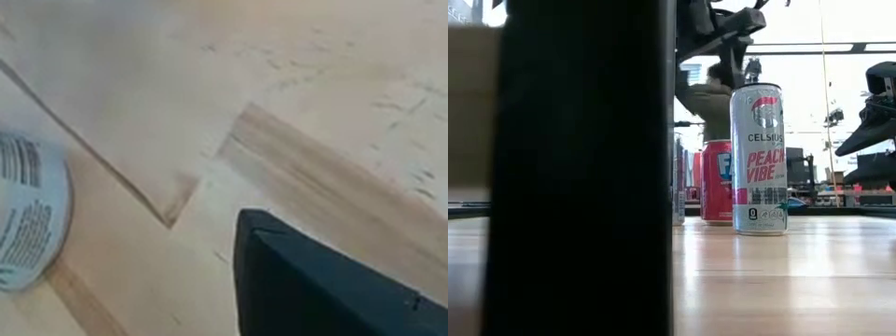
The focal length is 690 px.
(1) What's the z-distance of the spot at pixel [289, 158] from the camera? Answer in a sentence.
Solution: The range from the camera to the spot at pixel [289, 158] is 7.5 inches.
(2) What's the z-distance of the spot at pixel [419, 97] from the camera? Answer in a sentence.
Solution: The range from the camera to the spot at pixel [419, 97] is 6.9 inches.
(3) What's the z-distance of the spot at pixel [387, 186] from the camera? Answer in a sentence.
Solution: The range from the camera to the spot at pixel [387, 186] is 6.9 inches.
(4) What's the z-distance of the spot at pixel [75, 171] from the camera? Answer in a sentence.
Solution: The range from the camera to the spot at pixel [75, 171] is 9.6 inches.
